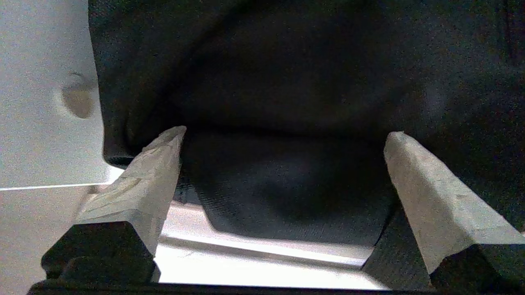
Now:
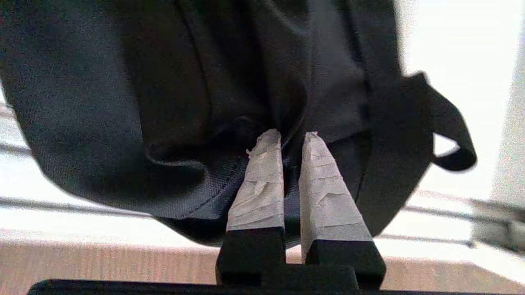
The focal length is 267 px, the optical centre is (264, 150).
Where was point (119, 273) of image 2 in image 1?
out of view
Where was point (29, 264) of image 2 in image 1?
out of view
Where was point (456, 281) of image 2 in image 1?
out of view
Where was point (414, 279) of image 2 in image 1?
out of view
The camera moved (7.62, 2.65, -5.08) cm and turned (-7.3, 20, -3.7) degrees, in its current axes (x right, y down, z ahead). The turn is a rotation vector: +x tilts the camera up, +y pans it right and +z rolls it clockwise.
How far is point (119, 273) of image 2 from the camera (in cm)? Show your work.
Same point in image 1: out of view, so can't triangulate
Depth ~ 29.0 cm
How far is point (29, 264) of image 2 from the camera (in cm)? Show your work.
Same point in image 1: out of view, so can't triangulate
Depth ~ 25.8 cm
